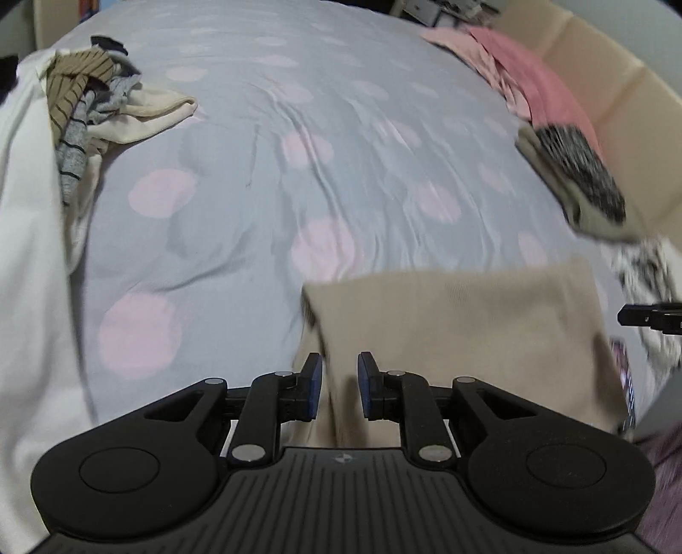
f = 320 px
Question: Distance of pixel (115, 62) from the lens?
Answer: 249 mm or so.

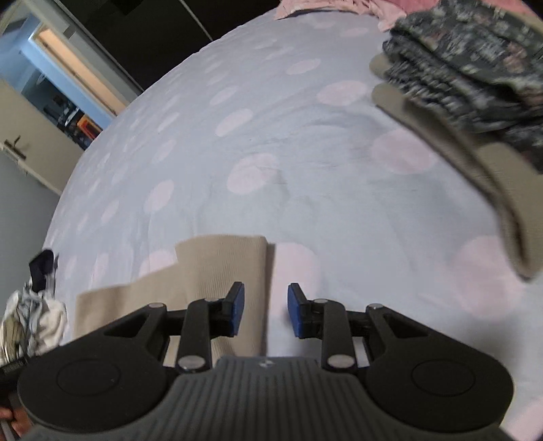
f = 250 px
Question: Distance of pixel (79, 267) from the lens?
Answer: 437 mm or so.

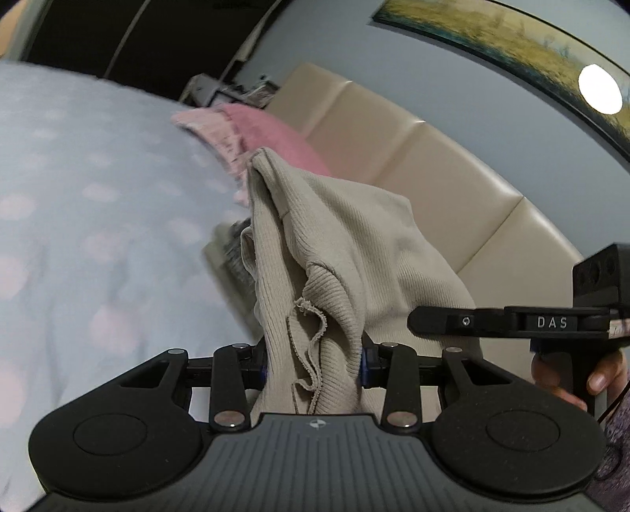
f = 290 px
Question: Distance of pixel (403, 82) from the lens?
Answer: 1089 mm or so.

